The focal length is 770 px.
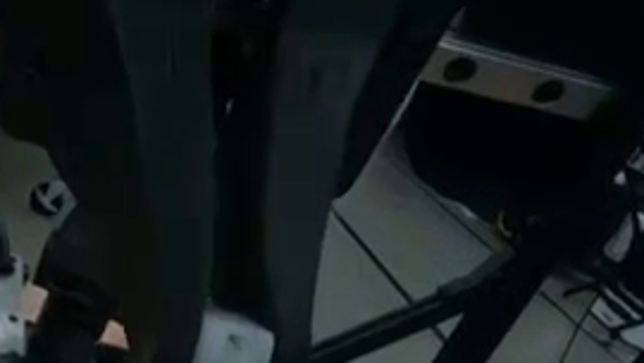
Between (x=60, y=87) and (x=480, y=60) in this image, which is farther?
(x=480, y=60)

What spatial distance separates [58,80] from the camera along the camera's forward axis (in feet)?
0.411

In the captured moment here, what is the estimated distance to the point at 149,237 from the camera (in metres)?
0.100

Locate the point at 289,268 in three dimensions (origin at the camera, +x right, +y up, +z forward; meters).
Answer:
(-0.005, -0.012, 0.102)

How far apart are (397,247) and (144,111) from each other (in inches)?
175.41

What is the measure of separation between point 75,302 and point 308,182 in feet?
1.761

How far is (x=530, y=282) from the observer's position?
0.730 metres

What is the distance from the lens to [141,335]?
100 millimetres

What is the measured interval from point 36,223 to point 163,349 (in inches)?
105.75

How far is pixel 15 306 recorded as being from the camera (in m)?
0.664

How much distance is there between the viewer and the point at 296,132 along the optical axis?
112mm

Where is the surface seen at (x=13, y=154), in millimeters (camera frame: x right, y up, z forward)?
(-1263, 117, 3039)

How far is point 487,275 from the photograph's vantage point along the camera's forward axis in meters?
0.726

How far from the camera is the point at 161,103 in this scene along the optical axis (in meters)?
0.105

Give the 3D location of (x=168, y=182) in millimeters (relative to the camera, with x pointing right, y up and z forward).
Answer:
(-21, 0, 102)

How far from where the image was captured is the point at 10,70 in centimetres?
13.3

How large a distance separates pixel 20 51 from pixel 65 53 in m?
0.015

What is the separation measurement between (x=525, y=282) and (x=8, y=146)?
9.174 ft

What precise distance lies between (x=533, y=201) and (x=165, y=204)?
0.110 meters
